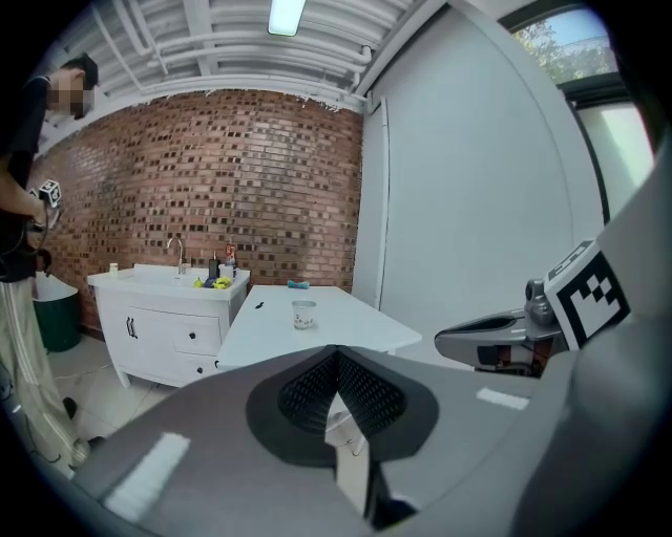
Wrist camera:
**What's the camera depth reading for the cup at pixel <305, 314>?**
44.1 cm

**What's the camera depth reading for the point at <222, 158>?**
91.2 cm

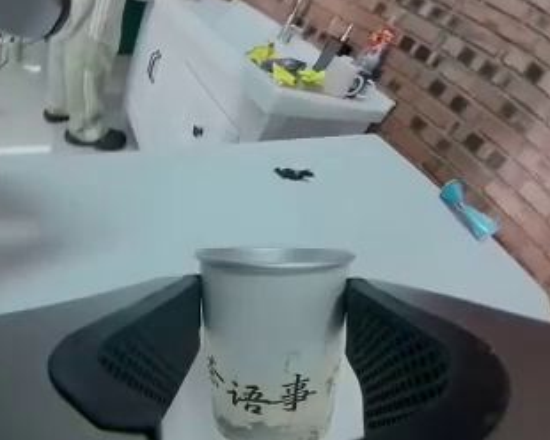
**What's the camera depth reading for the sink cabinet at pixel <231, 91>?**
52.8 cm

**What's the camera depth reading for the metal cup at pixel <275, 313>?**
9.0 cm

